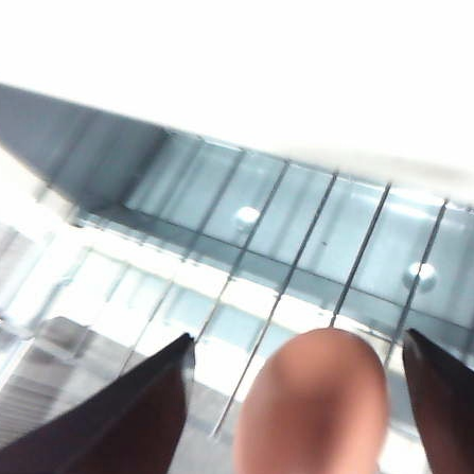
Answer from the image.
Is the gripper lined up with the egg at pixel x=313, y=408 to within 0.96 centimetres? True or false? false
